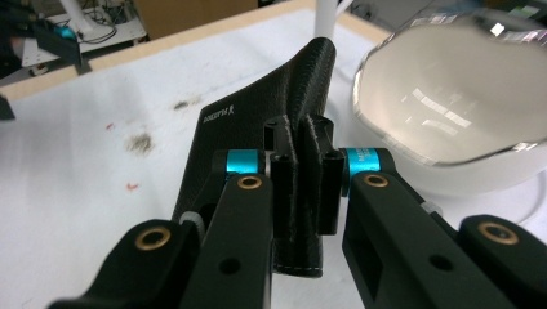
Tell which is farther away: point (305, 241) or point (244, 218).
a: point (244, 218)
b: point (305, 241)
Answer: b
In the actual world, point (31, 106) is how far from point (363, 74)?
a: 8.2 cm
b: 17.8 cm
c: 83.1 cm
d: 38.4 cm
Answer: d
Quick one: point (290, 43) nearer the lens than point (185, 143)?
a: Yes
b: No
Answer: b
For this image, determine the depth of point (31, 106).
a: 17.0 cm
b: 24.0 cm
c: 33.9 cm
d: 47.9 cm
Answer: c
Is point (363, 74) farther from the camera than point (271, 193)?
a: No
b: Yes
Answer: b
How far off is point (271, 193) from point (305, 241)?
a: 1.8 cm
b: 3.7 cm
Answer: b
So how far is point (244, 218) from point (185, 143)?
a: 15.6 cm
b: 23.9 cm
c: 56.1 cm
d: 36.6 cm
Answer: b
